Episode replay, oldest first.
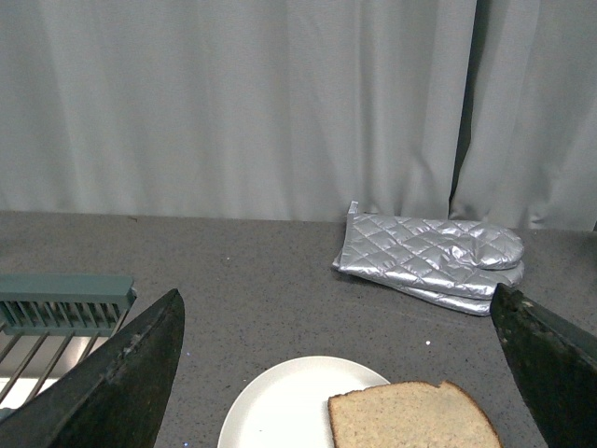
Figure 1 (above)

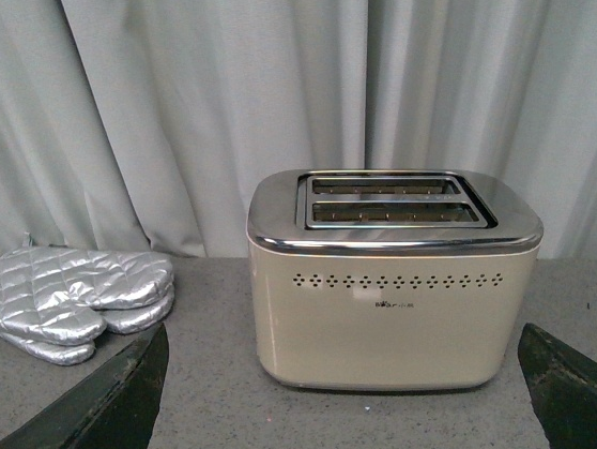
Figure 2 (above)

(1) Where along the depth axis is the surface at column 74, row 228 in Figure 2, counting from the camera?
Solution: 62.3 cm
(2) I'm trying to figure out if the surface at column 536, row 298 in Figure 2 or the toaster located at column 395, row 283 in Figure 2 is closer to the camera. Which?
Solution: the toaster located at column 395, row 283 in Figure 2
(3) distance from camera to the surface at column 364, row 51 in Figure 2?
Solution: 49.6 cm
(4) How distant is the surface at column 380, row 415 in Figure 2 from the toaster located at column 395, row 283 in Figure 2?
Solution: 14.6 cm
